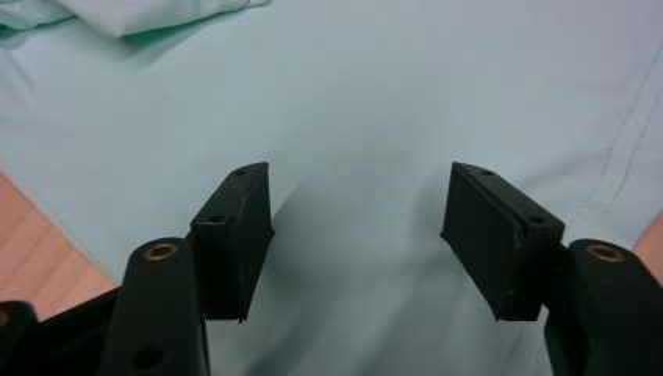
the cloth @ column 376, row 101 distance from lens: 12.7 centimetres
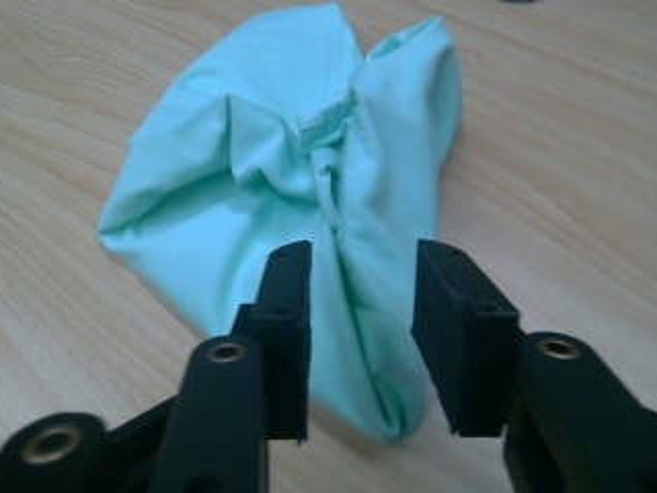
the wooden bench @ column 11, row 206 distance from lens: 20.5 centimetres
